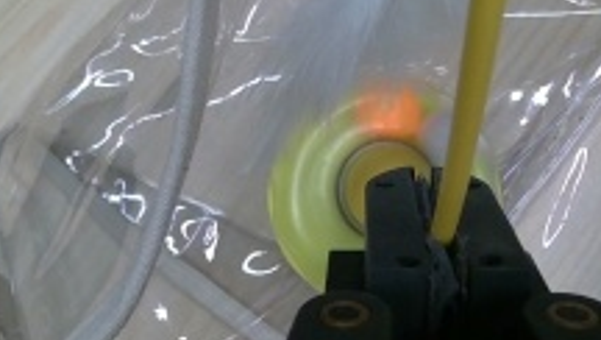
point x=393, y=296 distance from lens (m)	0.086
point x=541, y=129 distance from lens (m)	0.274
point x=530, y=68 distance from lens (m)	0.276
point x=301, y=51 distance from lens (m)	0.285
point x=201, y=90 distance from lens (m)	0.286
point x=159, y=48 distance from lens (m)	0.288
